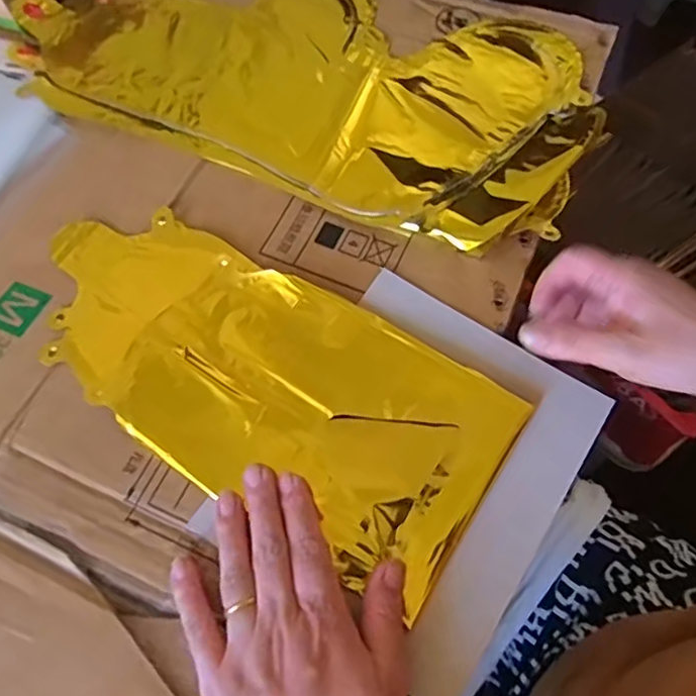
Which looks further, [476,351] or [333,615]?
[476,351]

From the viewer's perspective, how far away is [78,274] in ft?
1.357

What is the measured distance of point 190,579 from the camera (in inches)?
12.80

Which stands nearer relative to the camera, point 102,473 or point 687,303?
point 687,303

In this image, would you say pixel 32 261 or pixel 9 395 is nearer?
pixel 9 395

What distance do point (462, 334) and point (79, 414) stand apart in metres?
0.236

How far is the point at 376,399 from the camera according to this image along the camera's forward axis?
361mm

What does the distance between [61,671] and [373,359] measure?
22.5cm

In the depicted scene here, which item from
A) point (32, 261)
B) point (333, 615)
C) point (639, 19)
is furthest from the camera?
point (639, 19)

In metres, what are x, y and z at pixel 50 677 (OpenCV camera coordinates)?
(-0.146, 0.162, 0.318)

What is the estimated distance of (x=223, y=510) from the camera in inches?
13.22

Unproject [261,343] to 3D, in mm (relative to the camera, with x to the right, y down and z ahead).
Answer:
(-53, -3, 383)

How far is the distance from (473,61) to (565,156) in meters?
0.123

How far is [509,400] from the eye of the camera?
35.4 cm

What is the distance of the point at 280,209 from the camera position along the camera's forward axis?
42.7 centimetres

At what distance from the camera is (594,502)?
53.8cm

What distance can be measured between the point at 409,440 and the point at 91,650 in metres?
0.194

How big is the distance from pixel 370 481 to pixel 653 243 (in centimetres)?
54.0

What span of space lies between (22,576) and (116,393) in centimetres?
10.5

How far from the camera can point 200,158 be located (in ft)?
1.463

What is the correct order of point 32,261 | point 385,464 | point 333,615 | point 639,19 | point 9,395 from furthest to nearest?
point 639,19 > point 32,261 > point 9,395 > point 385,464 > point 333,615

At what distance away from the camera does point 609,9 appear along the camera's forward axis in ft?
5.285

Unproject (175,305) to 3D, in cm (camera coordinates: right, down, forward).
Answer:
(-11.0, -2.8, 39.6)
